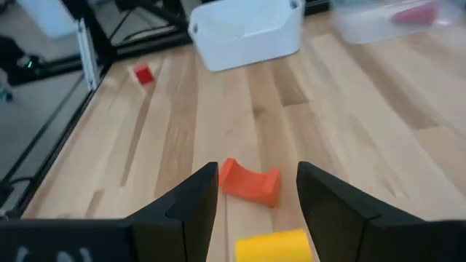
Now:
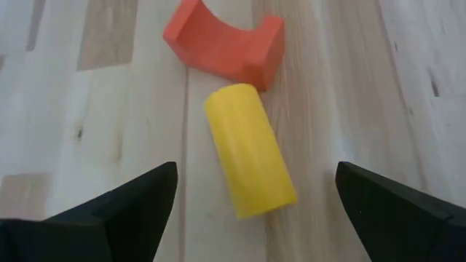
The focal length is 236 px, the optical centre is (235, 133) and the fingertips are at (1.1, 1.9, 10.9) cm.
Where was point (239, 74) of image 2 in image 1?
[258, 198]
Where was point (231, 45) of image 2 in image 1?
[253, 182]
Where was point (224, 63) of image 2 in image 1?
[249, 193]
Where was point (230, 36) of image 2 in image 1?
[253, 178]
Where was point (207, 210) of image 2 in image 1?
out of view
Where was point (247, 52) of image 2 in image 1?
[262, 187]
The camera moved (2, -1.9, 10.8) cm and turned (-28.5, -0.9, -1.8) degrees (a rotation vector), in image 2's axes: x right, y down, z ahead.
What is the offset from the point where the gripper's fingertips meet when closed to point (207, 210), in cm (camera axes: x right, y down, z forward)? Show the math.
Same point in image 1: out of view, so can't triangulate
Depth ≈ 12.6 cm
Right of the camera = (x − centre x) × depth ÷ focal length = (207 − 235) × 12.6 ÷ 236 = -1.5 cm
Down from the camera = (y − centre y) × depth ÷ focal length = (210 − 133) × 12.6 ÷ 236 = 4.1 cm
From the fingertips = (right, down, depth) − fingertips = (-1.5, 4.1, 12.6) − (1.1, 1.9, 10.9) = (-2.6, 2.2, 1.7) cm
If I closed now, would that point be between the fingertips? no
